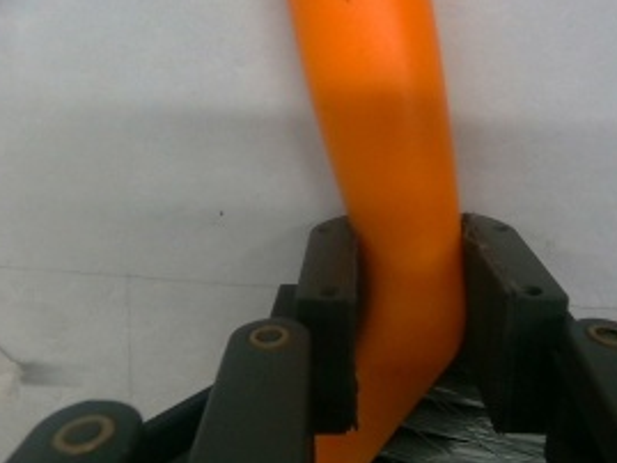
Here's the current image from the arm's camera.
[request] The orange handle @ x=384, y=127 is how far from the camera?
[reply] 3.0 in
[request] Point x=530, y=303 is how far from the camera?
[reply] 2.6 in
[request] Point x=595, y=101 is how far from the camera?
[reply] 3.7 in
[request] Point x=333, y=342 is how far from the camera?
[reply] 2.8 in
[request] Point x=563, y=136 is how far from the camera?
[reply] 3.8 in
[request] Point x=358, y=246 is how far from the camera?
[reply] 3.4 in
